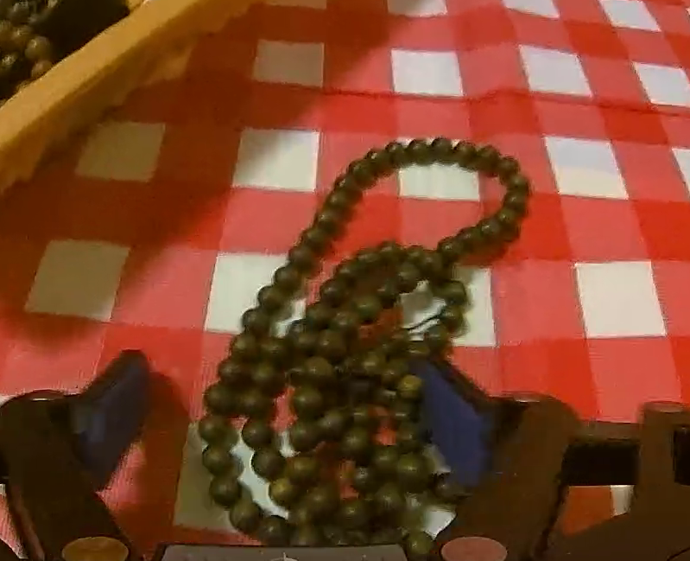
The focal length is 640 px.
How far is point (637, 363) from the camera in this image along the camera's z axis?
17.4 centimetres

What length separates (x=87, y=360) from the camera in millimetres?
168

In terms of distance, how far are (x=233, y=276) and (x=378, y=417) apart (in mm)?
61

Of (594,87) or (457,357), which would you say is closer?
(457,357)

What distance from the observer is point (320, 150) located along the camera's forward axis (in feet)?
0.718

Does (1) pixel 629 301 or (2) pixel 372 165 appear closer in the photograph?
(1) pixel 629 301

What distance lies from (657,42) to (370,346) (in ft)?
0.696

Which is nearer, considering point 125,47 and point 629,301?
point 125,47

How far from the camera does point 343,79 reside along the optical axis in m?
0.242

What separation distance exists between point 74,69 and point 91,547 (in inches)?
5.16

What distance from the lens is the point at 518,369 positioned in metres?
0.174

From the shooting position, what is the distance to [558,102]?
0.776ft

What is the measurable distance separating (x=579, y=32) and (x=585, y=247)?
4.97 inches

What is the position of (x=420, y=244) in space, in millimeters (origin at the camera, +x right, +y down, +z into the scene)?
(23, -11, 195)

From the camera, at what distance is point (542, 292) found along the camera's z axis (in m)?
0.188

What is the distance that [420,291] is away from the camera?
0.619ft

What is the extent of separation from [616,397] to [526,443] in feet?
0.327

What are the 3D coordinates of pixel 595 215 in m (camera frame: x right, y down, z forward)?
(0.084, -0.020, 0.205)

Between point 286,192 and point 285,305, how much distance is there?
4.4 centimetres

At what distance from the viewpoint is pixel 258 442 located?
0.158 m

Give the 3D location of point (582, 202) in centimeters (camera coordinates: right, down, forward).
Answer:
(8.1, -2.5, 20.8)

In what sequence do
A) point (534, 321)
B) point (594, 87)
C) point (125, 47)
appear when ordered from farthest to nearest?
point (594, 87), point (534, 321), point (125, 47)

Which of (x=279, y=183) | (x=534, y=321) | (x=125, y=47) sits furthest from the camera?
(x=279, y=183)
